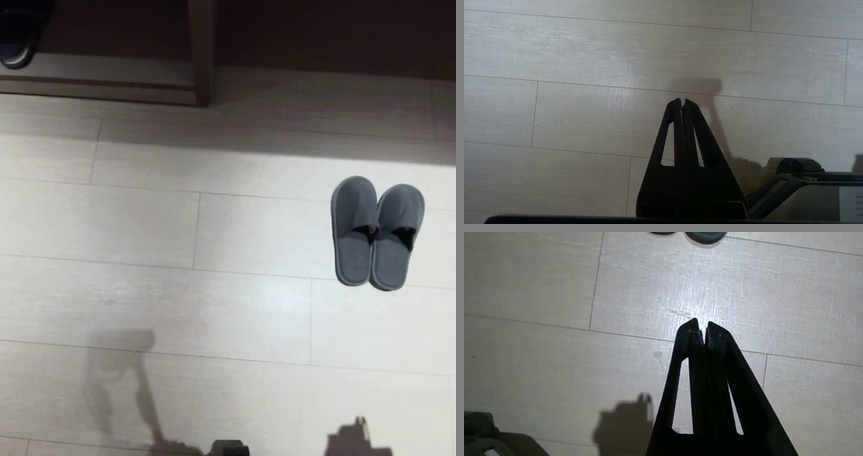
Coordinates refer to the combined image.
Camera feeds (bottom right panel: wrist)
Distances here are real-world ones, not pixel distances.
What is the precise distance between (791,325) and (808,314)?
3.8cm

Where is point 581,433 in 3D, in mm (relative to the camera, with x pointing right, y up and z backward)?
(-140, -155, -581)

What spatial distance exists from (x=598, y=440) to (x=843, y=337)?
0.46 meters

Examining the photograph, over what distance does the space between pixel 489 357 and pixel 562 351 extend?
0.415 ft

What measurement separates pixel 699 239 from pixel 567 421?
15.54 inches

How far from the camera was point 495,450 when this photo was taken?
1.275ft

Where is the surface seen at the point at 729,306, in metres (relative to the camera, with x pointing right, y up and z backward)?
(0.117, 0.067, -0.585)

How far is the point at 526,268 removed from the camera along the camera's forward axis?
59.5 centimetres

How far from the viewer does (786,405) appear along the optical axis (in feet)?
1.89

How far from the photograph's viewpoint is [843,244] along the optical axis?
0.58 m

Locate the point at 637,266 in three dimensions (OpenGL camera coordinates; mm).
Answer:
(-45, 138, -592)

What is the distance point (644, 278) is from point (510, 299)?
0.24 meters

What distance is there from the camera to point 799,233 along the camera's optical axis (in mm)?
585

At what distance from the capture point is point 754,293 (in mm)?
585

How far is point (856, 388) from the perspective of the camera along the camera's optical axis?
57.4 centimetres

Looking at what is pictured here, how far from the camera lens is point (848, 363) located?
0.58m

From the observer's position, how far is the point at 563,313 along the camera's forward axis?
23.29 inches

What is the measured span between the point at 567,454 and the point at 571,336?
0.20 meters
